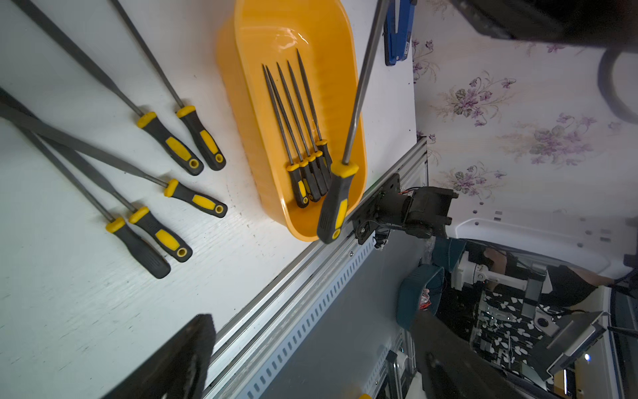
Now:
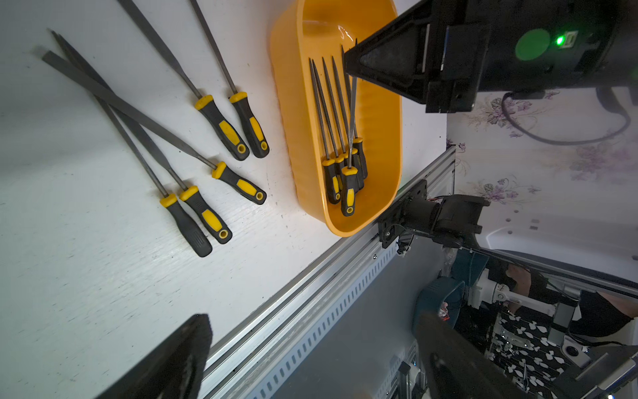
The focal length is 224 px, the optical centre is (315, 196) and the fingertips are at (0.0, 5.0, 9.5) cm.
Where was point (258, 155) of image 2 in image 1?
[214, 167]
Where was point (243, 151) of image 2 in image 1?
[196, 165]
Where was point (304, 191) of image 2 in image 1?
[267, 199]
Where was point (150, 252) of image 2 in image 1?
[101, 280]
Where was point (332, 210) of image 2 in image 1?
[298, 215]
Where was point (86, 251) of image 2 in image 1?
[24, 288]
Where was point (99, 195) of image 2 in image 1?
[33, 228]
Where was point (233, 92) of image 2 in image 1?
[180, 106]
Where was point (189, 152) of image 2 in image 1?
[135, 173]
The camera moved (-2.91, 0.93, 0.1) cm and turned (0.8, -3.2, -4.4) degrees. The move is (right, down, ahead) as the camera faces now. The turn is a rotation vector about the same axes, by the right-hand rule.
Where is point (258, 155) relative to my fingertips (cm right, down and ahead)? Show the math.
Same point in image 1: (214, 167)
Lens distortion: small
Corrected for the turn = (214, 167) rotated by (-0.8, 3.2, 4.4) degrees = (231, 164)
Parallax in x = 231 - 258 = -27 px
Pixels from centre = 231 - 315 = -84 px
Depth = (focal length · move right - pixels from centre · move ahead) / parallax = (224 · (-2.91) - (-84) · 0.1) / (-27) = (-651.84 - (-8.4)) / (-27) = -643.44 / (-27) = 23.8 cm
Right of the camera ≈ -6.1 cm
Down from the camera ≈ -4.1 cm
From the fingertips = (right, down, depth) - fingertips = (-6.1, -4.1, 23.8) - (0.0, 5.0, 9.5) = (-6.1, -9.1, 14.3) cm
Between the fingers? no
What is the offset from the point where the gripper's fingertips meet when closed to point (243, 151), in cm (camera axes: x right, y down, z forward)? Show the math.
Same point in image 1: (196, 165)
Lens distortion: small
Corrected for the turn = (196, 165) rotated by (-0.8, 3.2, 4.4) degrees = (214, 161)
Parallax in x = 214 - 243 = -29 px
Pixels from centre = 214 - 315 = -101 px
Depth = (focal length · move right - pixels from centre · move ahead) / parallax = (224 · (-2.91) - (-101) · 0.1) / (-29) = (-651.84 - (-10.1)) / (-29) = -641.74 / (-29) = 22.1 cm
Right of the camera ≈ -7.1 cm
Down from the camera ≈ -4.2 cm
From the fingertips = (right, down, depth) - fingertips = (-7.1, -4.2, 22.1) - (0.0, 5.0, 9.5) = (-7.1, -9.2, 12.6) cm
Between the fingers? no
